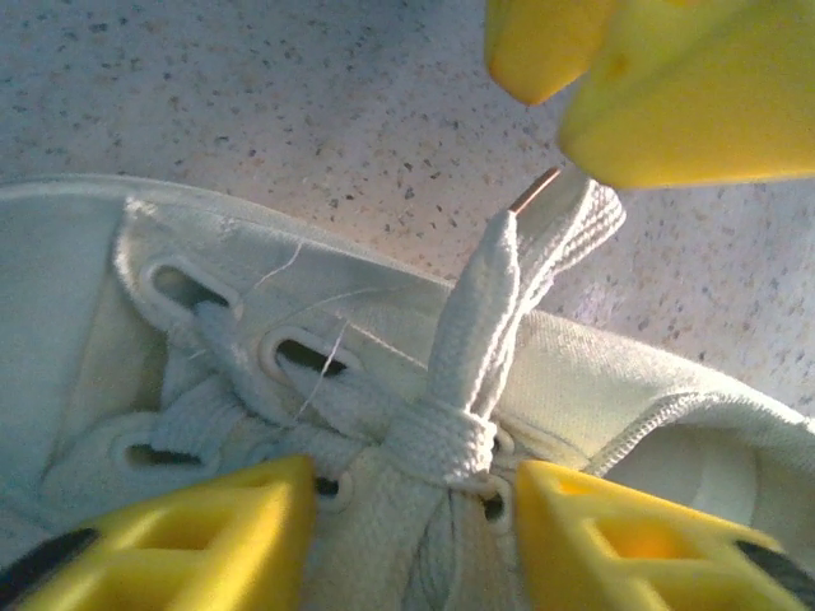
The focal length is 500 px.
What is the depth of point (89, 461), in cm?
10.5
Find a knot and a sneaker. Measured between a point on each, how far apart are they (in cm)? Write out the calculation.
Knot: at (439, 444), depth ≈ 7.9 cm
Sneaker: at (194, 336), depth ≈ 10.4 cm
Offset across the image ≈ 5.2 cm
Depth offset = 10.4 - 7.9 = 2.5 cm
Straight-line distance = √(offset across the image² + depth offset²) = √(5.2² + 2.5²) = 5.8 cm
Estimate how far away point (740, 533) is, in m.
0.064
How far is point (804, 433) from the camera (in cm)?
10.8
